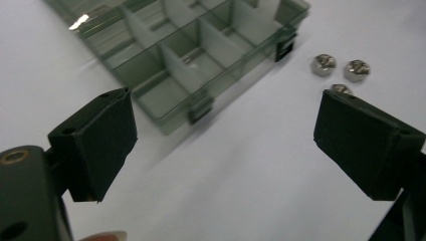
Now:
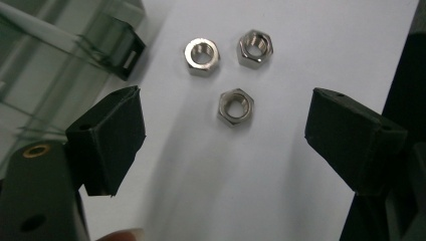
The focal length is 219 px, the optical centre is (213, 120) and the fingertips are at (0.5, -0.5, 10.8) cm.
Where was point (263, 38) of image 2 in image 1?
[363, 66]
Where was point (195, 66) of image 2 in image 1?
[320, 66]
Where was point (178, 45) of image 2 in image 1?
[309, 56]
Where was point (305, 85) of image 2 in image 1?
[384, 101]
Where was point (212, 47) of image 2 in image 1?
[333, 60]
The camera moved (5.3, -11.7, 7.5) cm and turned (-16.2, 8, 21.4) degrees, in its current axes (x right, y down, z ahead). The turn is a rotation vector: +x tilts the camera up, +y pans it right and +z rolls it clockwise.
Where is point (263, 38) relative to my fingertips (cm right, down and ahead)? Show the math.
Match in image 1: (363, 66)
Lens distortion: small
Corrected for the turn = (363, 66) rotated by (16.2, -8, -21.4) degrees = (298, -50)
Disparity in y = -50 - 38 = -88 px
Pixels from centre = -50 - 120 = -170 px
Depth = (focal length · move down - pixels from centre · move ahead) / disparity = (219 · (-11.7) - (-170) · 7.5) / (-88) = (-2562.3 - (-1275)) / (-88) = -1287.3 / (-88) = 14.6 cm
Right of the camera = (x - centre x) · depth / focal length = (263 - 213) · 14.6 / 219 = 3.3 cm
Down from the camera = (y - centre y) · depth / focal length = (38 - 120) · 14.6 / 219 = -5.5 cm
Offset = (right, down, depth) - fingertips = (3.3, -5.5, 14.6) - (0.5, -0.5, 10.8) = (2.8, -5.0, 3.8) cm
If I closed now, would that point be between the fingertips? no
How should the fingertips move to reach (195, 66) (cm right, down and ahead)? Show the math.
Match in image 1: (320, 66)
Lens distortion: small
Corrected for the turn = (320, 66) rotated by (16.2, -8, -21.4) degrees = (256, -35)
Disparity in y = -35 - 66 = -101 px
Pixels from centre = -35 - 120 = -155 px
Depth = (focal length · move down - pixels from centre · move ahead) / disparity = (219 · (-11.7) - (-155) · 7.5) / (-101) = (-2562.3 - (-1162.5)) / (-101) = -1399.8 / (-101) = 13.9 cm
Right of the camera = (x - centre x) · depth / focal length = (195 - 213) · 13.9 / 219 = -1.1 cm
Down from the camera = (y - centre y) · depth / focal length = (66 - 120) · 13.9 / 219 = -3.4 cm
Offset = (right, down, depth) - fingertips = (-1.1, -3.4, 13.9) - (0.5, -0.5, 10.8) = (-1.6, -2.9, 3.1) cm
If I closed now, would that point be between the fingertips? no
